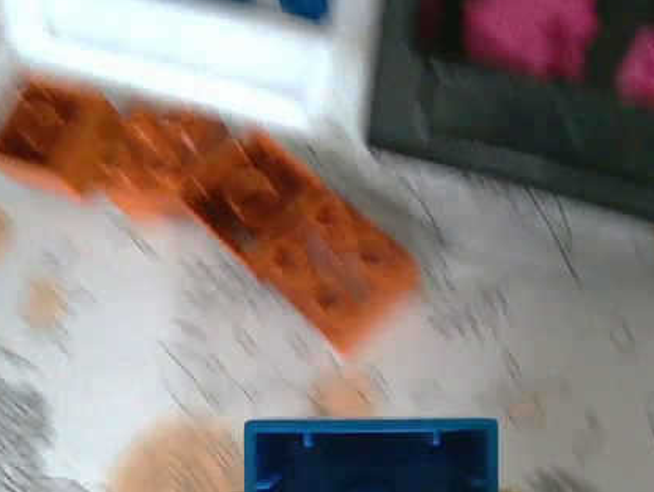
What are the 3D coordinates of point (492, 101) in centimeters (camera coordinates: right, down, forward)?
(4.0, -3.5, 15.0)

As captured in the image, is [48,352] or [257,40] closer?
[257,40]

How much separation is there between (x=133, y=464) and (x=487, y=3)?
163 millimetres

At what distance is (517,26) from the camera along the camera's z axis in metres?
0.168

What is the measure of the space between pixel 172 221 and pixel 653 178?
0.464 feet

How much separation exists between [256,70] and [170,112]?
3.5 cm

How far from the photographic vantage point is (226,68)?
0.178 metres

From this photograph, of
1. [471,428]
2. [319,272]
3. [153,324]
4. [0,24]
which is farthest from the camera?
[0,24]

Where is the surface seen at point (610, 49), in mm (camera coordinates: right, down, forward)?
(90, -62, 193)

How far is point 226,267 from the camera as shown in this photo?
19.4 cm

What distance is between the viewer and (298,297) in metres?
0.163

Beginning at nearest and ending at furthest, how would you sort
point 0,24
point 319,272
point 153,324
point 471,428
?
point 471,428 → point 319,272 → point 153,324 → point 0,24

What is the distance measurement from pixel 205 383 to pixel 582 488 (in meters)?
0.107

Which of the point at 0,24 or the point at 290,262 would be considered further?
the point at 0,24

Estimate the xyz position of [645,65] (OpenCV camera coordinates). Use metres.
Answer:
(0.088, -0.050, 0.169)

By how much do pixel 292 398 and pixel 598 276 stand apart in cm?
9.4

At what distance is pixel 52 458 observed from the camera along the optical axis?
0.591 ft

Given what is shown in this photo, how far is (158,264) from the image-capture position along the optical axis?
7.83 inches

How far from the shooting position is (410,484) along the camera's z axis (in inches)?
3.20

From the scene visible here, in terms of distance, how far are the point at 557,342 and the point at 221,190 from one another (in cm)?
10.4

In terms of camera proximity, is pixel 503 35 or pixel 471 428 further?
pixel 503 35

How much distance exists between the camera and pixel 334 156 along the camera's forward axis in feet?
0.662

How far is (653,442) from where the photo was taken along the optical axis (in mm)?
150
